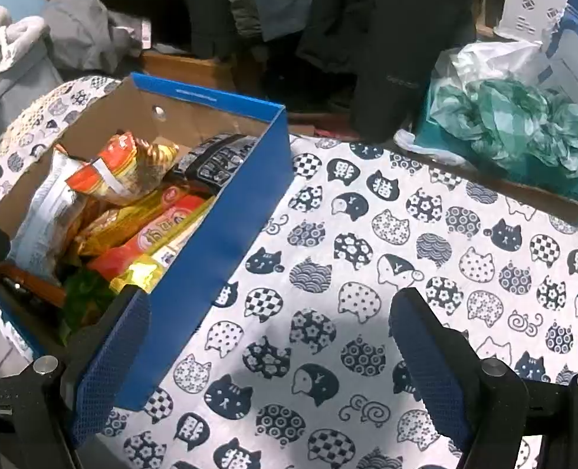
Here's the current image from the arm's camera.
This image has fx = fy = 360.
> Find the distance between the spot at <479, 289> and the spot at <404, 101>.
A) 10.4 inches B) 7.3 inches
A
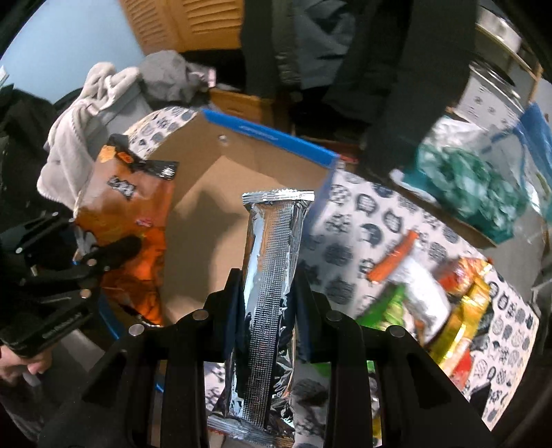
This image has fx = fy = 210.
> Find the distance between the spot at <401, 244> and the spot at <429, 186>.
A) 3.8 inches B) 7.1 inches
B
